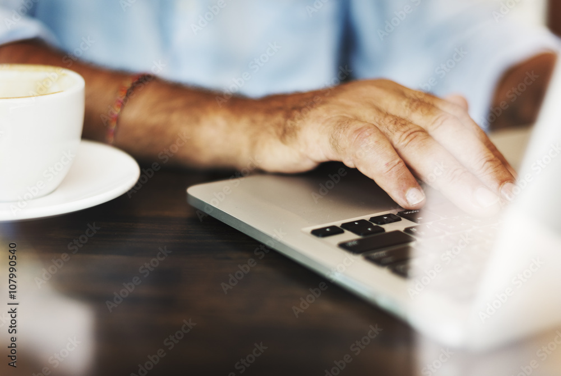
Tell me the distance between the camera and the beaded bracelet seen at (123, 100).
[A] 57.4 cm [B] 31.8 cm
A
